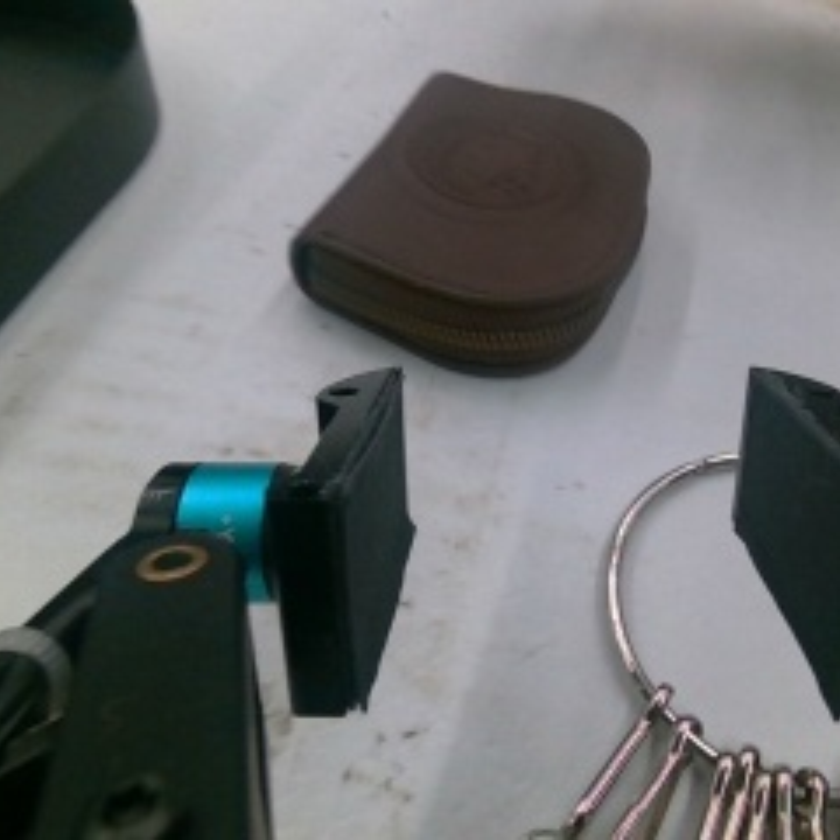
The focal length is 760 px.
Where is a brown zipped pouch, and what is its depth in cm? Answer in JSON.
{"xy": [484, 239], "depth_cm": 20.2}
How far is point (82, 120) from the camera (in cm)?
21.2
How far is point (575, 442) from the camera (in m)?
0.201
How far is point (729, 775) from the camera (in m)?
0.152
